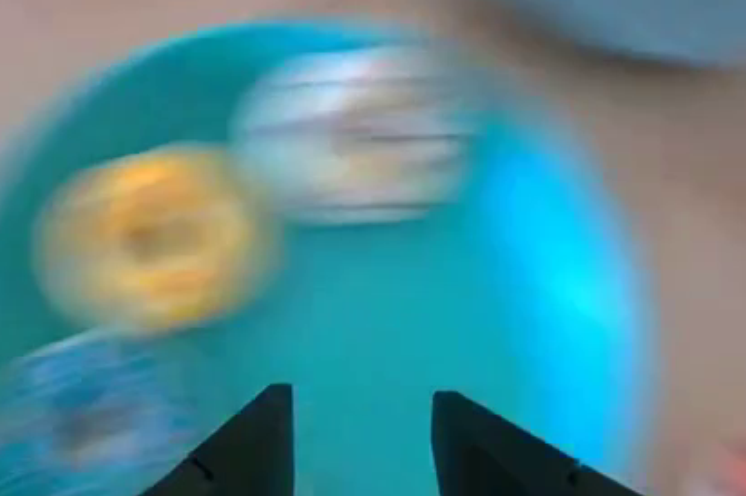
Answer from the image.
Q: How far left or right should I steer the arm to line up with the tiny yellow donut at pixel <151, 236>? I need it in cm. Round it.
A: left by 6 centimetres
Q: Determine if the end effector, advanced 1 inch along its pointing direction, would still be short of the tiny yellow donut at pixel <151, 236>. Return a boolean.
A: true
